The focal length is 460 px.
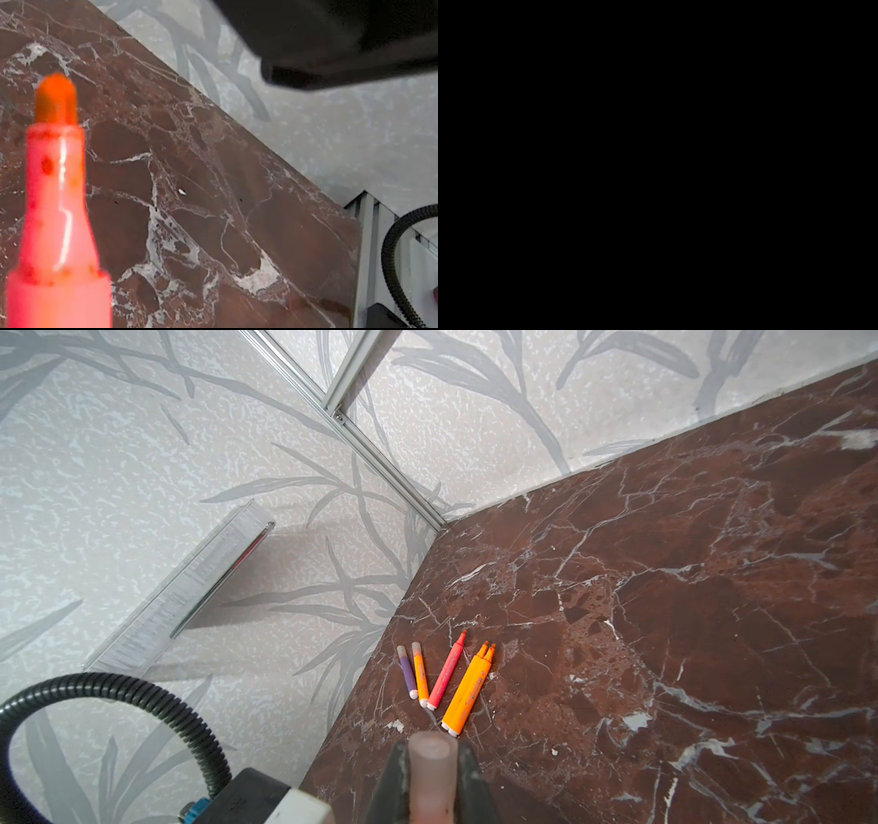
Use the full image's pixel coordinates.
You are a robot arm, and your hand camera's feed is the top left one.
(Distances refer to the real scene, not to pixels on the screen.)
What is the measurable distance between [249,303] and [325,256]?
0.473 ft

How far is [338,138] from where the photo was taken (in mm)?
675

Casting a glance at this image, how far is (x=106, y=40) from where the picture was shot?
55.0 cm

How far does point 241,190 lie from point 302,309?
12.5 centimetres

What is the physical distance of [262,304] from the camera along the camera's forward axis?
1.280 feet

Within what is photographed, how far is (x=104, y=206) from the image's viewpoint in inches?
13.72

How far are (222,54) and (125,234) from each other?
379 mm

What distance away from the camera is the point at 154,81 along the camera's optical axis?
548mm

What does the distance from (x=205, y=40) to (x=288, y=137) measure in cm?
16.5

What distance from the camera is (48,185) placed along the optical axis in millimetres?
56

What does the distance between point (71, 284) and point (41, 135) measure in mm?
19

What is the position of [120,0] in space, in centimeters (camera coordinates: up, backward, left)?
(21.9, -67.0, 14.3)

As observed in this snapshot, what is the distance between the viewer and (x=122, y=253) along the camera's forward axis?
0.328m

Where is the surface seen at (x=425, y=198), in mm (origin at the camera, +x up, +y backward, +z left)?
(-44, -679, -233)

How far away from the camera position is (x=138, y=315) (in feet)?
0.978

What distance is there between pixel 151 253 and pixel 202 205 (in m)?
0.096

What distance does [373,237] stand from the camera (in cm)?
60.5

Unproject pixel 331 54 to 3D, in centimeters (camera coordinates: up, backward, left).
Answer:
(1.8, -9.4, -1.8)
